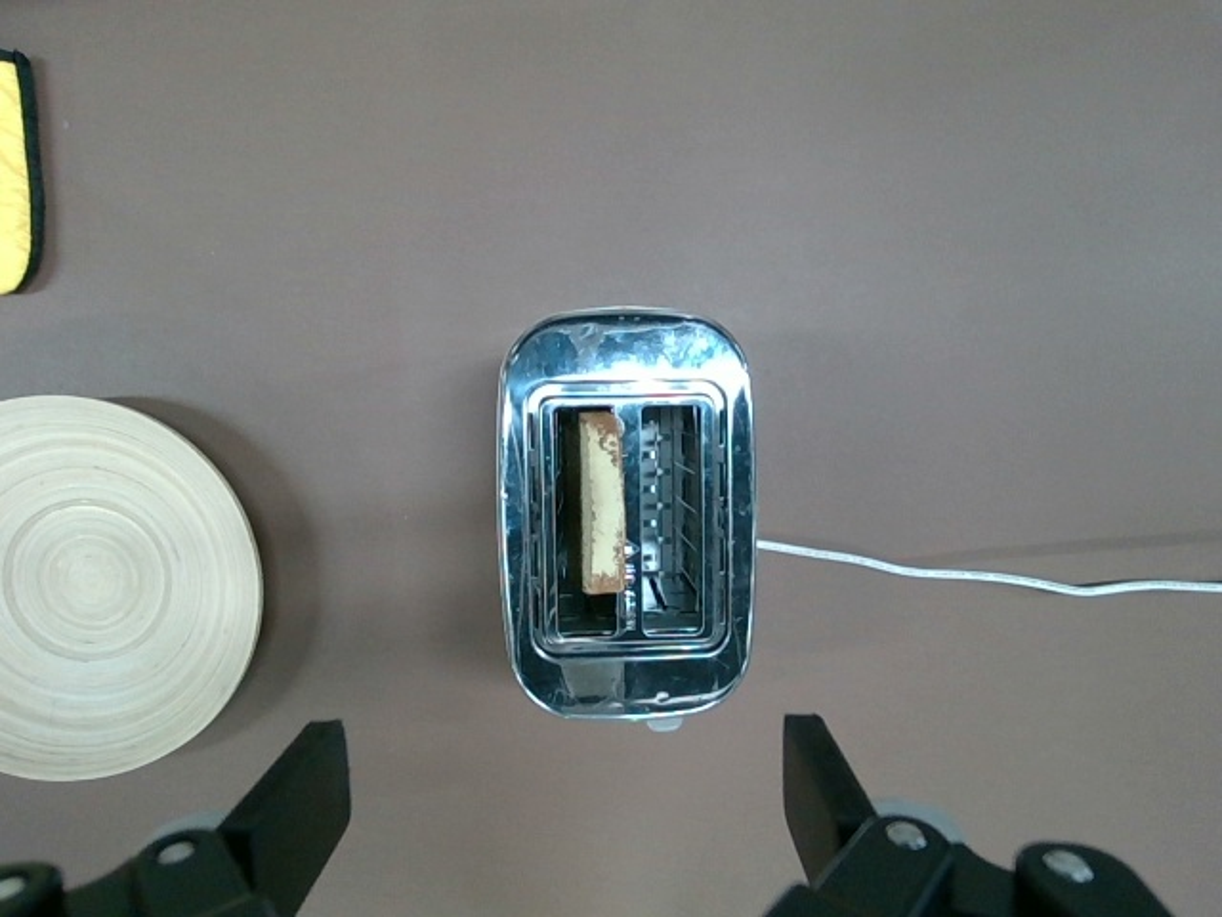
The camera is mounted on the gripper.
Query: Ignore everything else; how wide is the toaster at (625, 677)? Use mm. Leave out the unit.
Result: 159
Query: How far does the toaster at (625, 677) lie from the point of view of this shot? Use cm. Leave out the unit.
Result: 45.3
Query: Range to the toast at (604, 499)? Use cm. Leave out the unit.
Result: 45.3
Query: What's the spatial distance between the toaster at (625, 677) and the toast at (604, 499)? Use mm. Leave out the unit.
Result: 110
